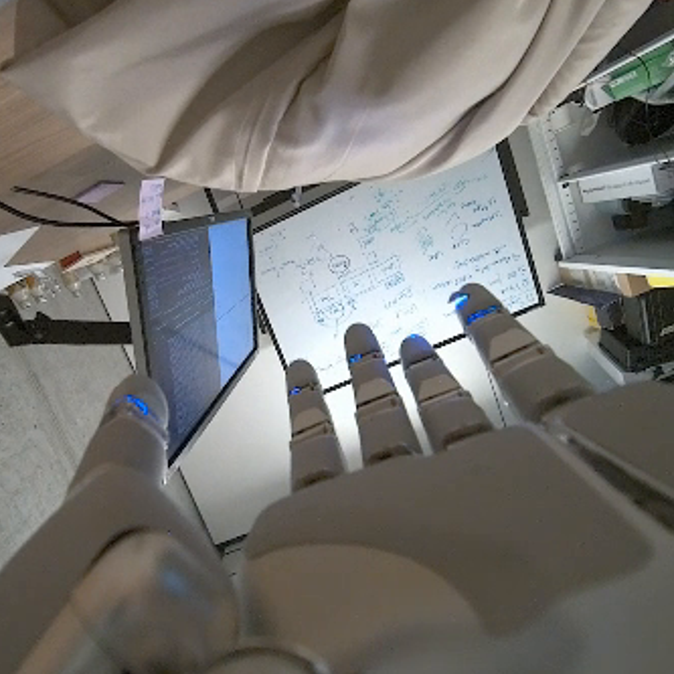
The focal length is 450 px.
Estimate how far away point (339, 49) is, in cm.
19.1
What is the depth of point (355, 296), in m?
2.07
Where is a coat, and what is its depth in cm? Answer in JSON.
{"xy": [371, 59], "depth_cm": 18.8}
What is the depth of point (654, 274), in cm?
153.6
